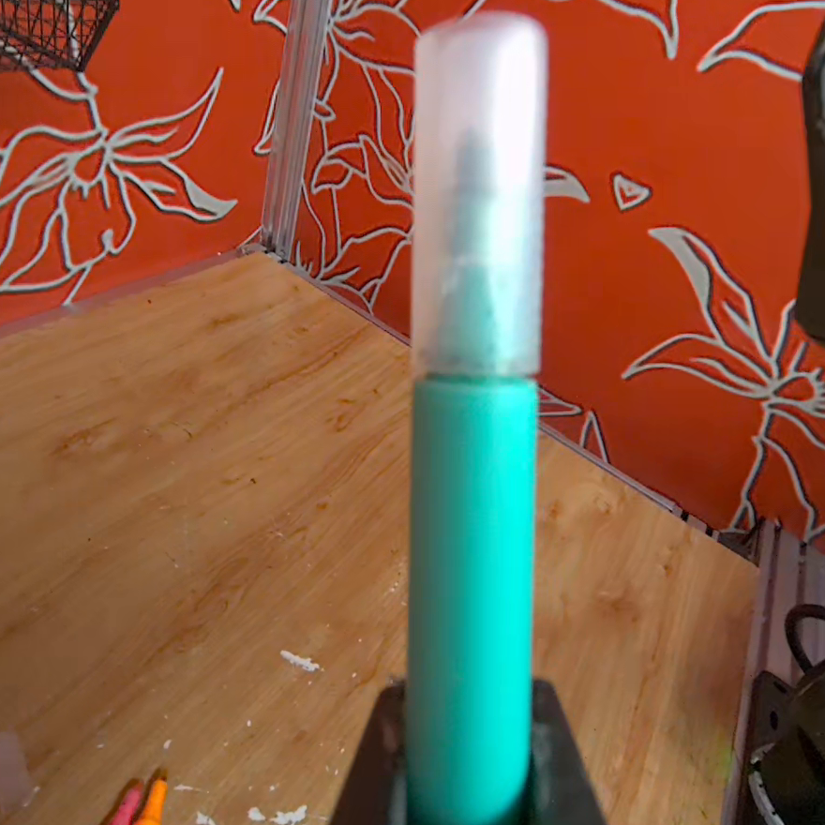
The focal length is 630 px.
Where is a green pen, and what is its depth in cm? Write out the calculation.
Pixel: (478, 61)
Endpoints: (412, 477), (534, 479)
Size in pixels = √((534 − 412)² + (479 − 477)²) = 122 px
Actual size ≈ 1.3 cm
Distance from the camera = focal length × actual size / size in pixels = 630 × 1.3 / 122 = 6.7 cm
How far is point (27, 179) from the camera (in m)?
0.590
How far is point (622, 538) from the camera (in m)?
0.630
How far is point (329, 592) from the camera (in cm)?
49.0
